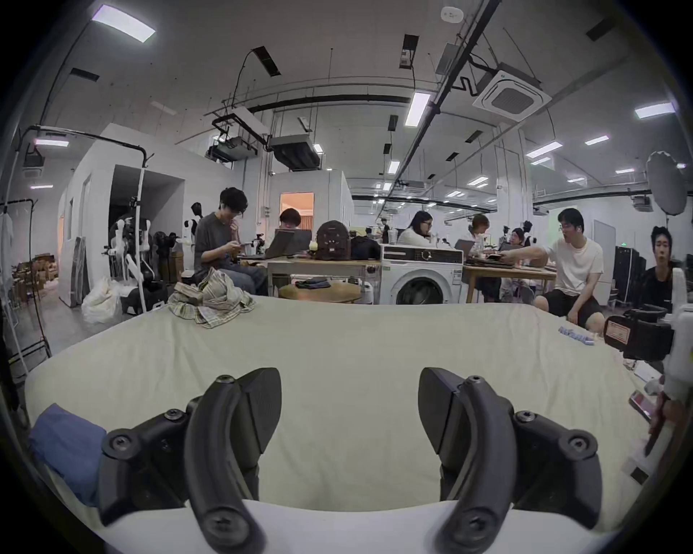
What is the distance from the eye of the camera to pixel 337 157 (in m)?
6.717

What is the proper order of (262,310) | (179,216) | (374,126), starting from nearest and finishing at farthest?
(262,310), (179,216), (374,126)

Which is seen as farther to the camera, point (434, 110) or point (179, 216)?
point (179, 216)

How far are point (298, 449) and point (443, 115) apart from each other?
7539mm

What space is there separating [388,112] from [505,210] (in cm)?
475.6

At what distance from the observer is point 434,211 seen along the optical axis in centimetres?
736.3

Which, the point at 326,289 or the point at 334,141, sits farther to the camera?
the point at 334,141

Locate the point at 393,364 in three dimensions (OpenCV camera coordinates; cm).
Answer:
(11.3, 21.2, 46.6)

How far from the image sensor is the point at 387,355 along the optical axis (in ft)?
1.667

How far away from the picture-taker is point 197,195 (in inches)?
151.56

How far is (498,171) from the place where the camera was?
497.8 centimetres

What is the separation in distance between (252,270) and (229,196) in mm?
637

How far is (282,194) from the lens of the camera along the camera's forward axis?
5.942 m

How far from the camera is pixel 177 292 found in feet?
2.212

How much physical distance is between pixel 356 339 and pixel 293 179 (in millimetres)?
6422

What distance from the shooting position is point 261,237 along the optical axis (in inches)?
149.94

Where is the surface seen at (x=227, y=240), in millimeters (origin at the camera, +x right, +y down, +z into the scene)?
(-979, -303, 1489)

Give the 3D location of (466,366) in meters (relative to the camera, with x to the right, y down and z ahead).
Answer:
(0.300, 0.223, 0.429)

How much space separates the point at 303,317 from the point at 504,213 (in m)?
7.022

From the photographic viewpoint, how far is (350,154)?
6.675m

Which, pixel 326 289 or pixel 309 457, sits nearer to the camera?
pixel 309 457

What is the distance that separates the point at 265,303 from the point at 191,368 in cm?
55.2

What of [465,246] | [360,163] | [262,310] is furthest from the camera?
[360,163]
